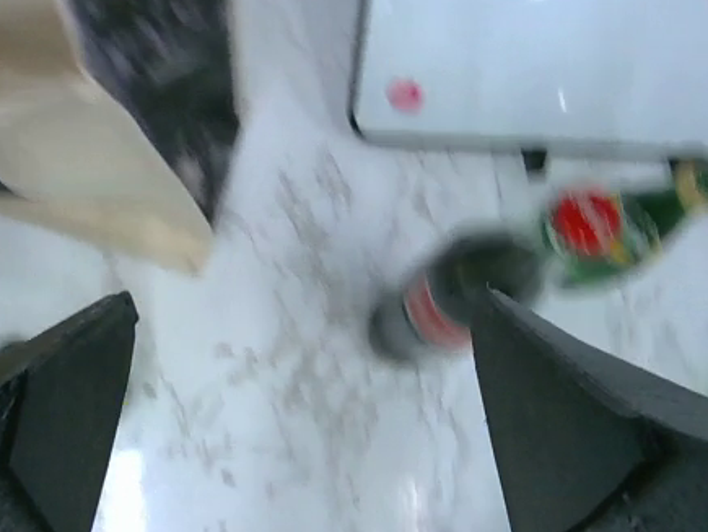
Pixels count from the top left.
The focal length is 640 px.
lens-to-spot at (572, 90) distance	0.533m
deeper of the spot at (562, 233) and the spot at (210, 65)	The spot at (210, 65)
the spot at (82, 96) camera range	0.226m
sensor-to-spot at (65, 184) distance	0.342m
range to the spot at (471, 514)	0.495m
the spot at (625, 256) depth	0.453m
